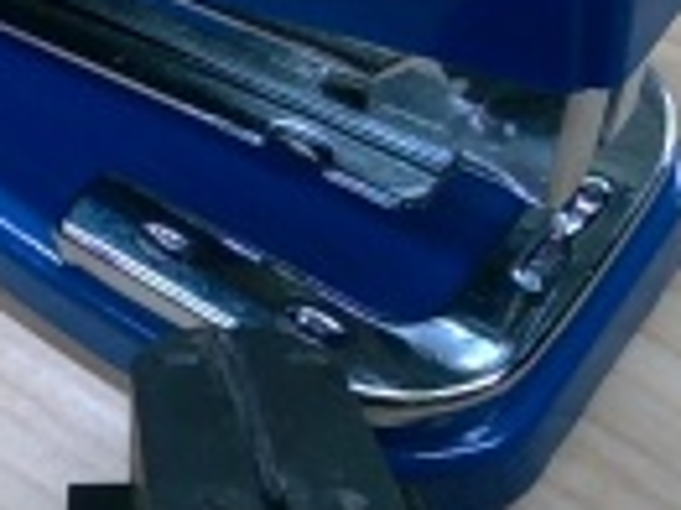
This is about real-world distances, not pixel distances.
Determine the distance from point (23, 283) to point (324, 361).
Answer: about 0.046 m
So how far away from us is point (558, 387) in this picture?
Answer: about 0.112 m
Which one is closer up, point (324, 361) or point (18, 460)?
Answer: point (324, 361)
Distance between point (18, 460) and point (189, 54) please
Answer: about 0.047 m
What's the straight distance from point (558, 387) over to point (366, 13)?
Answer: about 0.041 m
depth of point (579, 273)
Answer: about 0.113 m
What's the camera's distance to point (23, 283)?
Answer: about 0.120 m
